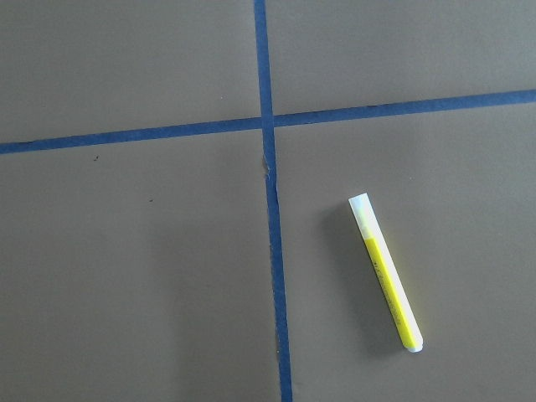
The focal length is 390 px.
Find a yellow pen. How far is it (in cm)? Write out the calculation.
Location: (363, 213)
Endpoints: (357, 196), (416, 351)
Size in the image = sqrt((416 - 357)^2 + (351 - 196)^2) = 166 px
True size: about 13.4 cm
Depth = focal length * true size / size in the image = 390 * 13.4 / 166 = 31.5 cm
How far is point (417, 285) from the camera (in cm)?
32.1
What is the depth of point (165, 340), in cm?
34.5
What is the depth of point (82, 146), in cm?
35.6
